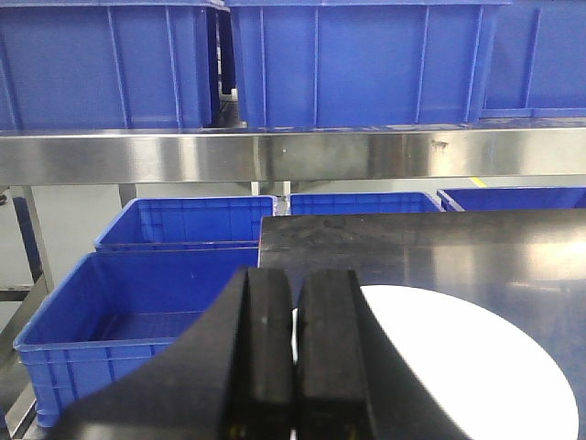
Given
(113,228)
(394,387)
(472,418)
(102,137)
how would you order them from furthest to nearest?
(113,228) > (102,137) > (472,418) > (394,387)

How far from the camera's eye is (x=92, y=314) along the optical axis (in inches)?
38.65

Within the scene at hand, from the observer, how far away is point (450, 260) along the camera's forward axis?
44.4 centimetres

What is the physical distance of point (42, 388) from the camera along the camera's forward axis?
727mm

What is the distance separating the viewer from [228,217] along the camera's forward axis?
1.170m

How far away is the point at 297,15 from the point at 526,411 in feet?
1.436

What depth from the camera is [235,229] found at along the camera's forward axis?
1179 mm

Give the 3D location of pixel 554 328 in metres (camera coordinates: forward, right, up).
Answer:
(0.343, 0.204, -0.098)

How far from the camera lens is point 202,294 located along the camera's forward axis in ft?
3.478

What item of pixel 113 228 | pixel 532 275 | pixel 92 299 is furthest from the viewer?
pixel 113 228

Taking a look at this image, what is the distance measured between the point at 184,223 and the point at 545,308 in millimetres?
938

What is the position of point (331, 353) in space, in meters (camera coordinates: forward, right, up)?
(0.083, 0.009, -0.028)

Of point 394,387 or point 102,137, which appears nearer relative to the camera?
point 394,387

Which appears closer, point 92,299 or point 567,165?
point 567,165

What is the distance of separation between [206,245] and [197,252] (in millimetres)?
28

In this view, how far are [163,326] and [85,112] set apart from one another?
61.6 centimetres

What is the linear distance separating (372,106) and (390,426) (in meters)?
0.522

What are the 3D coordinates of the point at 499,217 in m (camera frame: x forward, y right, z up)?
(0.537, 0.255, -0.022)

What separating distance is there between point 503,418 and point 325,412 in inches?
8.81

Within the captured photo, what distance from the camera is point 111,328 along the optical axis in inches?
39.99

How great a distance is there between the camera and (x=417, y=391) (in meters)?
0.074

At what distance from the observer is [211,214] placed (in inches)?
46.10

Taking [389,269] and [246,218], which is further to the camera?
[246,218]
